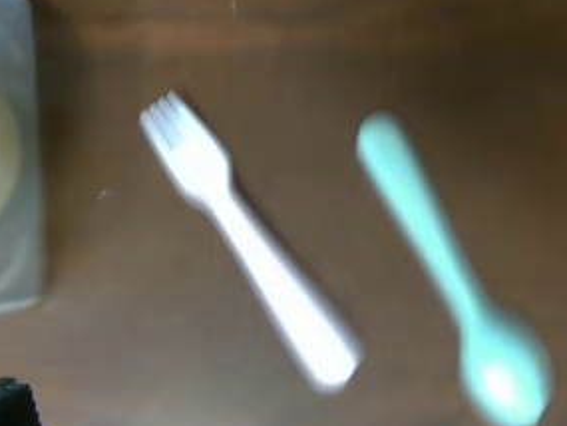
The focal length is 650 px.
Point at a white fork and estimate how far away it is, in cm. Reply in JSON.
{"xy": [191, 154], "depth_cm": 31.9}
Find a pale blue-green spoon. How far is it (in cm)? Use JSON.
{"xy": [506, 373], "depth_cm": 29.4}
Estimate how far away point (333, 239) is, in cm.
31.4
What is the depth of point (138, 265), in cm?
31.7
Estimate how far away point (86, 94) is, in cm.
33.0
